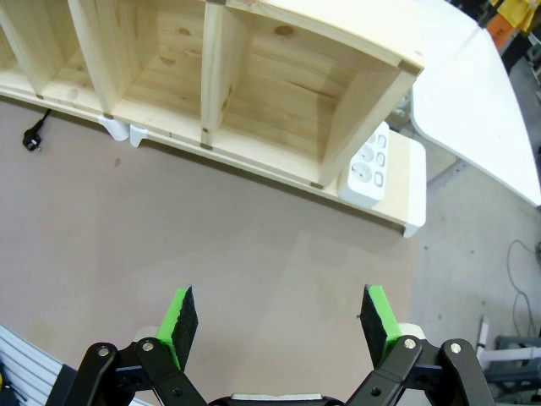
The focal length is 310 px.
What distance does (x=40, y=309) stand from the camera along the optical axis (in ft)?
1.258

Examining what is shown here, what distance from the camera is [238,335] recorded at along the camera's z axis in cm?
44.4

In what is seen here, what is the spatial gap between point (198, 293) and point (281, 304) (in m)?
0.132

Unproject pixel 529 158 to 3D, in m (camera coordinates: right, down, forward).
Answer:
(0.960, -0.189, 0.836)

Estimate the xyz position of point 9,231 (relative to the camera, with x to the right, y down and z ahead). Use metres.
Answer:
(-0.473, 0.040, 0.411)

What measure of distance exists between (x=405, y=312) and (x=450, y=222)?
1.536 metres

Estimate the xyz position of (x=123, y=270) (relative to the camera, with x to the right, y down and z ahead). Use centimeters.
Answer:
(-23.2, 9.6, 44.2)

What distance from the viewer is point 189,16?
0.446 m

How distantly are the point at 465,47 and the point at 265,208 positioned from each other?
1214 mm

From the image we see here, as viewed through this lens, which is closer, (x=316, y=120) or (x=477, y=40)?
(x=316, y=120)

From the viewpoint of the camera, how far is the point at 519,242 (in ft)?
6.156

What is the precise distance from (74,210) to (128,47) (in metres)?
0.288

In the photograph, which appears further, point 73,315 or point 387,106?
point 73,315

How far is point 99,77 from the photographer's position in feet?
1.245

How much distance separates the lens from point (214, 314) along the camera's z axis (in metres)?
0.448

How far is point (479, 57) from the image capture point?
3.368 feet

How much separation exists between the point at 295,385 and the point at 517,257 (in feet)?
7.659

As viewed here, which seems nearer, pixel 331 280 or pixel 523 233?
pixel 331 280

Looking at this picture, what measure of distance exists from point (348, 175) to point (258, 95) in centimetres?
21.8

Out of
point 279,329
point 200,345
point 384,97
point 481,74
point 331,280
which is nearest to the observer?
point 384,97

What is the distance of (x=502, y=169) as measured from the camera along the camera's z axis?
2.468 ft

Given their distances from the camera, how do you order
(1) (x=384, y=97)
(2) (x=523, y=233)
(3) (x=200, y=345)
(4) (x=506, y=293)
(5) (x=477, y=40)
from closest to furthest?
(1) (x=384, y=97)
(3) (x=200, y=345)
(5) (x=477, y=40)
(4) (x=506, y=293)
(2) (x=523, y=233)

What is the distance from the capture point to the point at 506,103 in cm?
93.3
